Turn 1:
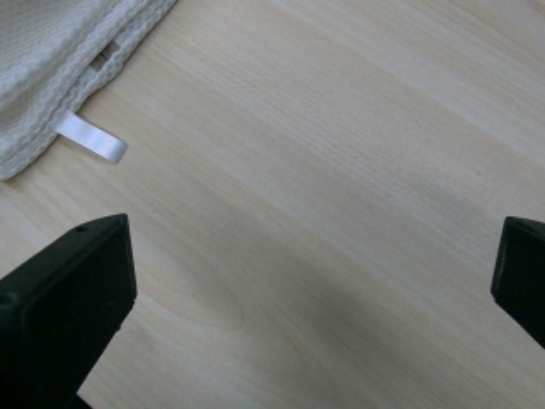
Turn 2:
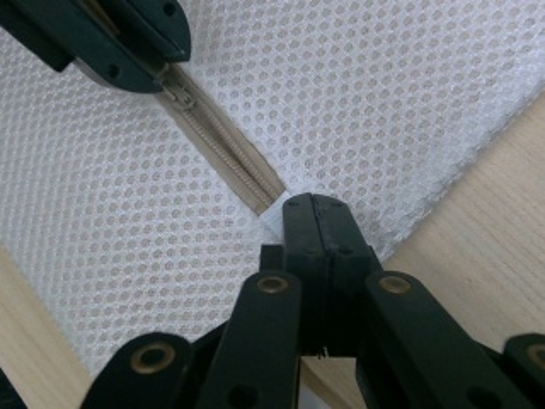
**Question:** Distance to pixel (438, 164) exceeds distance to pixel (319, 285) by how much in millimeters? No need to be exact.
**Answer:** Pixel (438, 164) is more remote from the camera than pixel (319, 285) by 36 millimeters.

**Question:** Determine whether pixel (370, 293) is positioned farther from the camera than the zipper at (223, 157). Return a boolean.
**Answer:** false

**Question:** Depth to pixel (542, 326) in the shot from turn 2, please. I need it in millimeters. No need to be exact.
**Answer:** The range from the camera to pixel (542, 326) in the shot from turn 2 is 100 millimeters.

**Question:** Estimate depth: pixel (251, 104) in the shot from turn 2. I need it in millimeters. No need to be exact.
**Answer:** Pixel (251, 104) in the shot from turn 2 lies at roughly 119 millimeters from the camera.

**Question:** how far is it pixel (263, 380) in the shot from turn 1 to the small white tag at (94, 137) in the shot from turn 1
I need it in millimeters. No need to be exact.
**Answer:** The vector from pixel (263, 380) in the shot from turn 1 to the small white tag at (94, 137) in the shot from turn 1 has a length of 129 millimeters.

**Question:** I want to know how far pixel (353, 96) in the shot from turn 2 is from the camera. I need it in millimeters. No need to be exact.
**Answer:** The camera sees pixel (353, 96) in the shot from turn 2 at a depth of 114 millimeters.

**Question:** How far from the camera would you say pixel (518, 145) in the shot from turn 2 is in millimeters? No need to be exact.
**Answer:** From where the picture was taken, pixel (518, 145) in the shot from turn 2 is about 105 millimeters away.

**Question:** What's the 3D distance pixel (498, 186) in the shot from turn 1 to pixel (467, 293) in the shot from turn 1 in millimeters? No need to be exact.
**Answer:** The straight-line distance between pixel (498, 186) in the shot from turn 1 and pixel (467, 293) in the shot from turn 1 is 48 millimeters.

